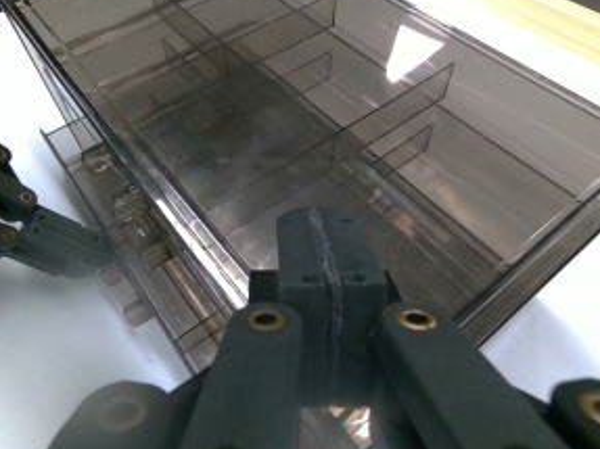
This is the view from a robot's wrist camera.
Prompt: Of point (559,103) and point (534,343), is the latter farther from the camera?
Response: yes

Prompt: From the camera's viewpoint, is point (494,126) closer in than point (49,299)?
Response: yes

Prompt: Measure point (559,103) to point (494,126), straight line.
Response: 2.9 cm

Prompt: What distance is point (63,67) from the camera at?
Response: 16.9 cm

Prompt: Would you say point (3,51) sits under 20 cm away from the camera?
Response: no

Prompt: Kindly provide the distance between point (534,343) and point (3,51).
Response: 41.2 cm

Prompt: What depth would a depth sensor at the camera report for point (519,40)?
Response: 34.0 cm

